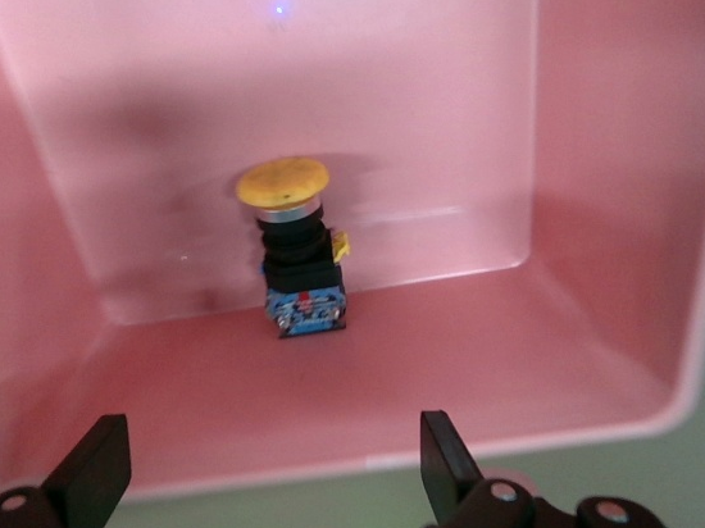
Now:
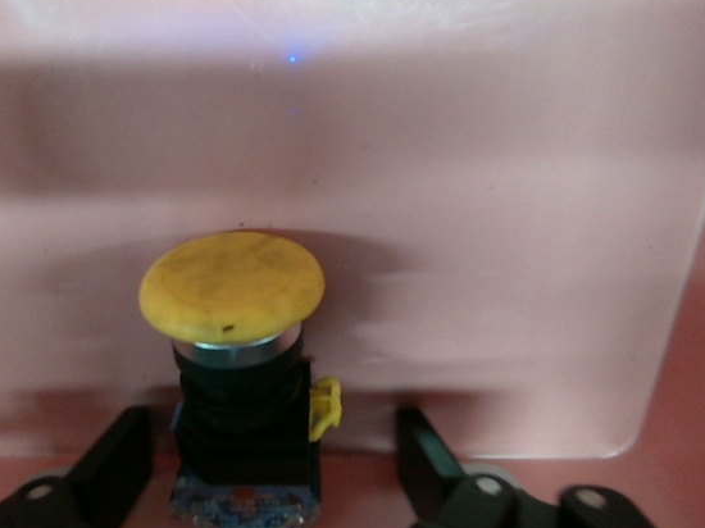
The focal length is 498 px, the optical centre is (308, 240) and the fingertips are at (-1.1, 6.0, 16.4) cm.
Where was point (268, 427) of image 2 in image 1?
[313, 261]
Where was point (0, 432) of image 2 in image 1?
[152, 296]
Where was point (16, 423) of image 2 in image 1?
[163, 291]
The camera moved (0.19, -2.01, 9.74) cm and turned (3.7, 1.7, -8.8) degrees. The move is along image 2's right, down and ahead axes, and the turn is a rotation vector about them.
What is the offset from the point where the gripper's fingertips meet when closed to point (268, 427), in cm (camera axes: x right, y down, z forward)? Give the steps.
Same point in image 1: (313, 261)
Lens distortion: small
Corrected for the turn = (313, 261) rotated by (-3.7, -1.7, 8.8) degrees = (293, 293)
Parallax in y = 293 - 427 = -134 px
Pixels from centre = 293 - 240 = 53 px
Depth = (focal length * move down - pixels from centre * move ahead) / parallax = (498 * (-2.01) - 53 * 9.74) / (-134) = (-1000.98 - 516.22) / (-134) = -1517.2 / (-134) = 11.3 cm
Right of the camera = (x - centre x) * depth / focal length = (268 - 308) * 11.3 / 498 = -0.9 cm
Down from the camera = (y - centre y) * depth / focal length = (427 - 240) * 11.3 / 498 = 4.2 cm
Offset = (right, down, depth) - fingertips = (-0.9, 4.2, 11.3) - (-1.1, 6.0, 16.4) = (0.2, -1.8, -5.1) cm
Between the fingers? no
